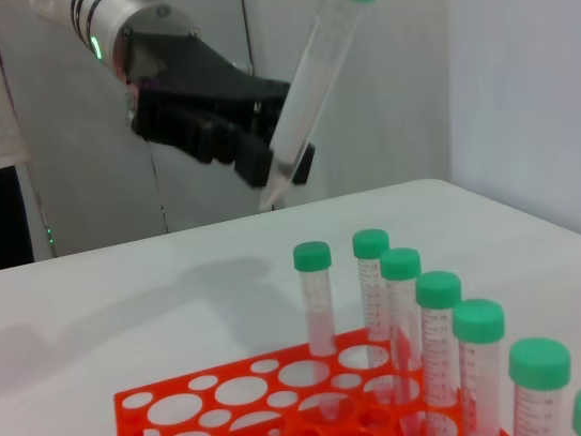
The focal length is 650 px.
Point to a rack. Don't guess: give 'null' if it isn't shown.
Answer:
(225, 424)
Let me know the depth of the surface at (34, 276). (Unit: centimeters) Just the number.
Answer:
71.0
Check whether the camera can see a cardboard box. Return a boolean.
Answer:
False
